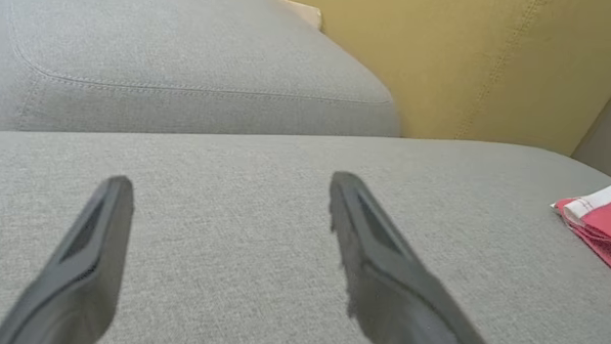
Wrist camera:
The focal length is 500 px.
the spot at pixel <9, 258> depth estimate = 21.3cm
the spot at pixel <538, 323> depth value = 30.7cm
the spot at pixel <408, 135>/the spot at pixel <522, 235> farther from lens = the spot at pixel <408, 135>
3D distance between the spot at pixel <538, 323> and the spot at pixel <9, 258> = 28.5cm
